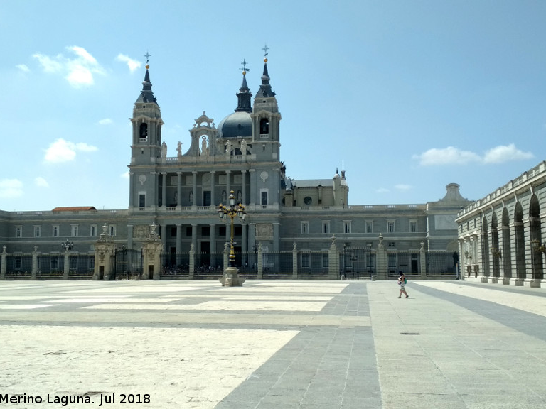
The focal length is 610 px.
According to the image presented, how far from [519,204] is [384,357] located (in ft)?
113

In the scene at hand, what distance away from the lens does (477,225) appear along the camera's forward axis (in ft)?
180

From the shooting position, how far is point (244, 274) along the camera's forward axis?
214 feet

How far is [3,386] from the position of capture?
7.61 meters

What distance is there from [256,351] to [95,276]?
52.6m

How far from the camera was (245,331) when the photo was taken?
13.7 meters

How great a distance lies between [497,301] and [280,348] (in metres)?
16.2

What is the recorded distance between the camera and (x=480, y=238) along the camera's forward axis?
5305 centimetres

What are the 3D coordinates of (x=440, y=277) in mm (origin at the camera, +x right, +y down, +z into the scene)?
(17268, 7529, 63222)

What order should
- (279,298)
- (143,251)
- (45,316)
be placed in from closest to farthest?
1. (45,316)
2. (279,298)
3. (143,251)

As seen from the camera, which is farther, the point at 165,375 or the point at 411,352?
the point at 411,352

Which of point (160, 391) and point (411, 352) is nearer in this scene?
point (160, 391)

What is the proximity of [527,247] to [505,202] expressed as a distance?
603cm

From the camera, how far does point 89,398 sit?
7040 mm

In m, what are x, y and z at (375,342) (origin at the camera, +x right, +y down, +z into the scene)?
(2.00, 2.70, 11.89)

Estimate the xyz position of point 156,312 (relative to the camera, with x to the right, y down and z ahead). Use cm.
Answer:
(-370, 342, 1915)

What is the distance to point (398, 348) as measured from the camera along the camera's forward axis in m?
11.0

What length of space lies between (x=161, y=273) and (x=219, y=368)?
5560 cm

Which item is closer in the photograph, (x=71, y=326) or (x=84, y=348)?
(x=84, y=348)

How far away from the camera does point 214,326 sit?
14756mm

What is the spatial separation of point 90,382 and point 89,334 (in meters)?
5.55

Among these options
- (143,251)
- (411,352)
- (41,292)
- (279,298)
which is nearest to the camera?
(411,352)

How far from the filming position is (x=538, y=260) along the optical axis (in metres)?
38.7
